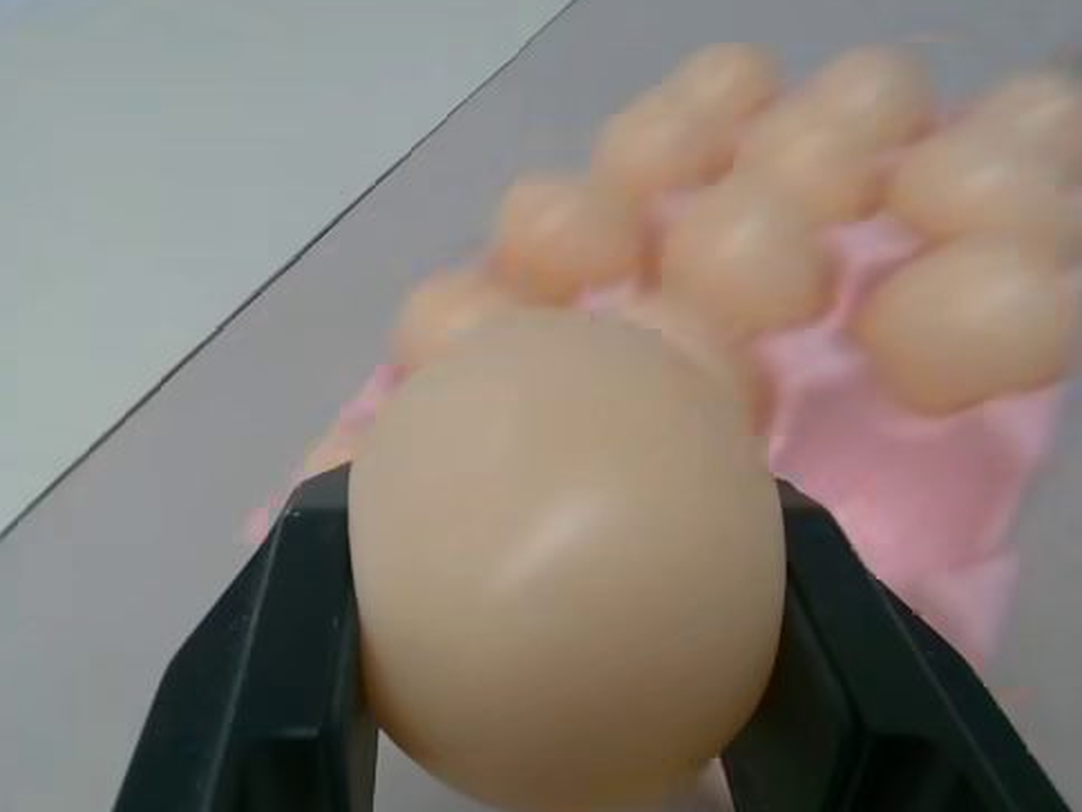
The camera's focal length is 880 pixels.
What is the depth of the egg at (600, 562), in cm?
7.1
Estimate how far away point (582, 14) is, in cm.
42.5
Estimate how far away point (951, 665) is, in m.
0.067
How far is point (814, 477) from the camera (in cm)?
17.9
